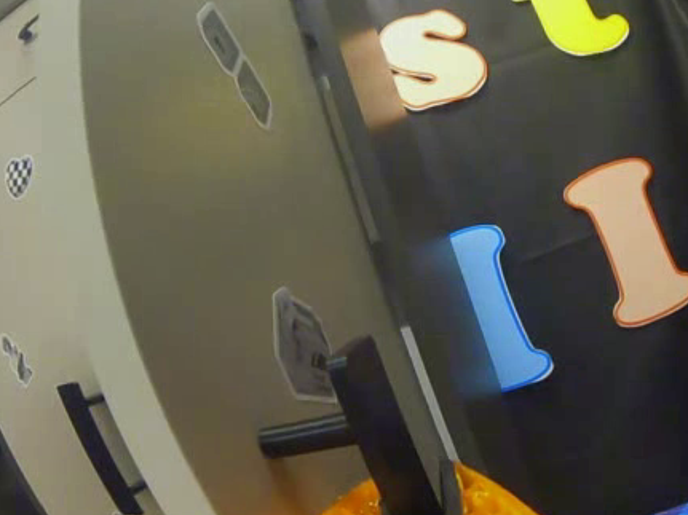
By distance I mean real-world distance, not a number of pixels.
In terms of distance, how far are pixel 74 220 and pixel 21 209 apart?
16.19 inches

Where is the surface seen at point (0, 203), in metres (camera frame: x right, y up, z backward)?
(-0.354, 0.060, -0.437)

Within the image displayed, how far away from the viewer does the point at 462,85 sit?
0.846 metres

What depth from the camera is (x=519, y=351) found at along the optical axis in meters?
0.745

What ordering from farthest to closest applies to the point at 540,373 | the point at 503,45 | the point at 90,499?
the point at 503,45, the point at 540,373, the point at 90,499

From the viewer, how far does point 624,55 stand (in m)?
0.785

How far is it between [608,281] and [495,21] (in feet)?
1.950

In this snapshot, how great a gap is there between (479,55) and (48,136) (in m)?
0.901

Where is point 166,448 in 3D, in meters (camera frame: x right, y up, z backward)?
(-0.040, -0.047, -0.101)

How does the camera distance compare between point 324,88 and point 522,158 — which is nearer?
point 324,88

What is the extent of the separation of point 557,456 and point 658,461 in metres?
0.201

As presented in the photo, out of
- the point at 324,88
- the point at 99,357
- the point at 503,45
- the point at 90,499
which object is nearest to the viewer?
the point at 99,357

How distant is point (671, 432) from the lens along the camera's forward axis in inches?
28.74

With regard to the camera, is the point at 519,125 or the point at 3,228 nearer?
the point at 3,228

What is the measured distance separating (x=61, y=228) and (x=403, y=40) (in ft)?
2.958

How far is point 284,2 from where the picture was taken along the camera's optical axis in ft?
1.040

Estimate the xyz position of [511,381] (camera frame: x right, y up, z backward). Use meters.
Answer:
(0.254, -0.221, -0.741)

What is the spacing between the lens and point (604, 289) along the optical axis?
769 millimetres

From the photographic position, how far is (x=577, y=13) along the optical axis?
818 millimetres

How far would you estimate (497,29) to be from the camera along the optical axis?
0.856 metres

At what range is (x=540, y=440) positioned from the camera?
0.775m

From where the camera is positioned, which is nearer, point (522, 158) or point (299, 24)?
point (299, 24)

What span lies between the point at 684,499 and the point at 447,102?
96.4 centimetres
